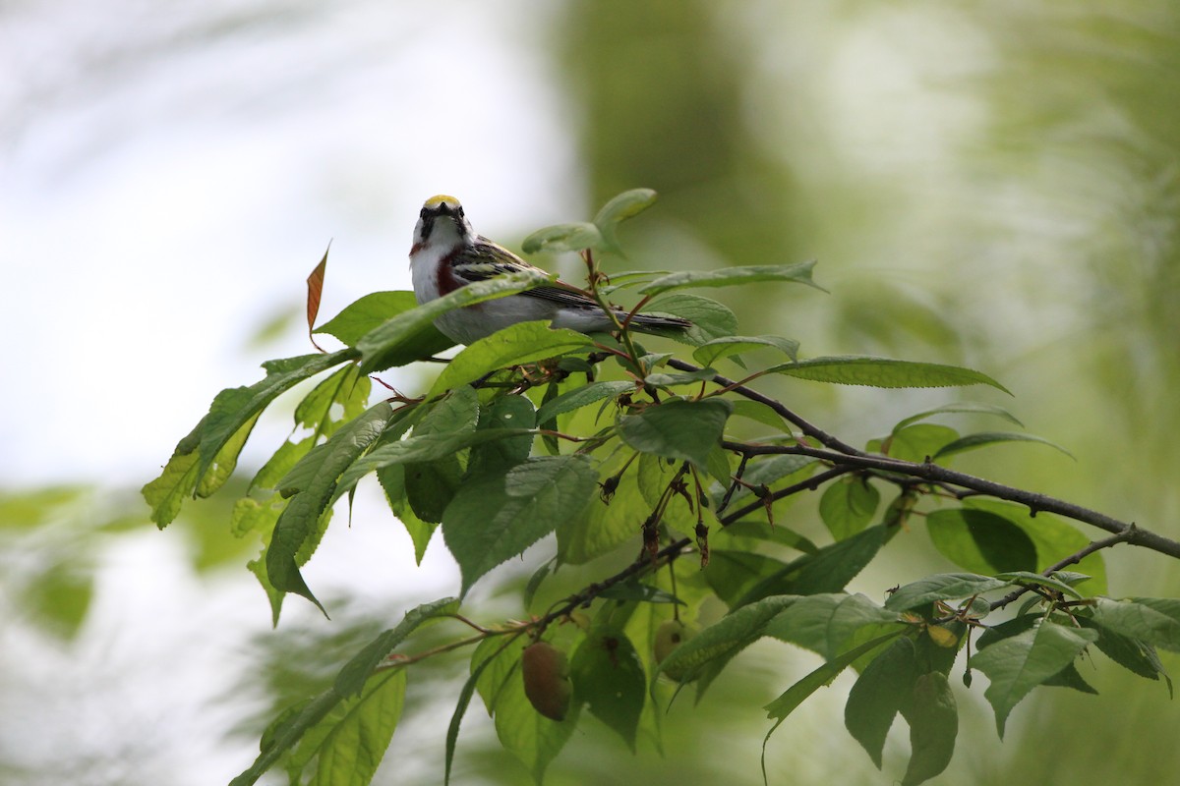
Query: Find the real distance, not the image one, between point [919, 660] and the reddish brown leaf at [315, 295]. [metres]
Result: 0.212
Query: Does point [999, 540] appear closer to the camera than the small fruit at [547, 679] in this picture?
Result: nope
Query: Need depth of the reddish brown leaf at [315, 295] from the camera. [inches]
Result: 17.2
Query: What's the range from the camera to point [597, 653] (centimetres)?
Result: 42.8
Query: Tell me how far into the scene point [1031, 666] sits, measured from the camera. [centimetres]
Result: 32.1
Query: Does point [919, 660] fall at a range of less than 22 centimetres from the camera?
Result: nope
